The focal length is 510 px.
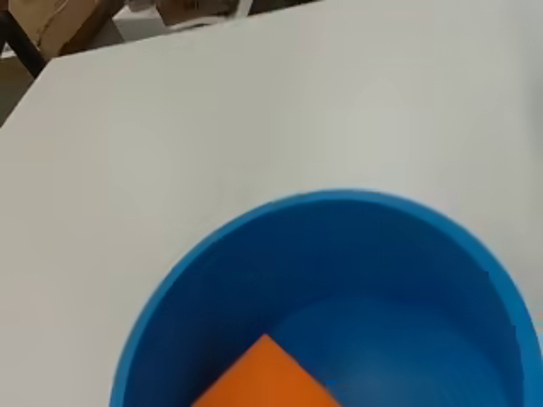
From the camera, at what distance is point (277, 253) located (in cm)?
25.7

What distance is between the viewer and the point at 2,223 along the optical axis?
1.531 ft

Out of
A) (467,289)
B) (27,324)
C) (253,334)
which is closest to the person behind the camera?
(467,289)

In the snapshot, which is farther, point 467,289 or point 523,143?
point 523,143

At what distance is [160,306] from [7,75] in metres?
2.764

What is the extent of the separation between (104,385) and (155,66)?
1.175 ft

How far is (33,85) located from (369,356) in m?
0.540

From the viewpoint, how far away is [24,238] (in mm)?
443

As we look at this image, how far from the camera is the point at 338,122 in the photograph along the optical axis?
16.32 inches

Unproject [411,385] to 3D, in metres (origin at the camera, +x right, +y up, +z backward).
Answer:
(0.068, -0.091, -0.258)

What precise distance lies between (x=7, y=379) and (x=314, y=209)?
25.7 centimetres

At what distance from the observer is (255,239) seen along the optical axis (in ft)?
0.805

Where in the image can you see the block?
(263, 380)

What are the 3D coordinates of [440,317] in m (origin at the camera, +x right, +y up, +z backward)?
(0.082, -0.057, -0.257)

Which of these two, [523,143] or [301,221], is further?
[523,143]

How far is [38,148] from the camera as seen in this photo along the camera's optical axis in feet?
1.743

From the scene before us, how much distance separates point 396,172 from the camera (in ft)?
1.190

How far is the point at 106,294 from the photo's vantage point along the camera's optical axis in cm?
37.3
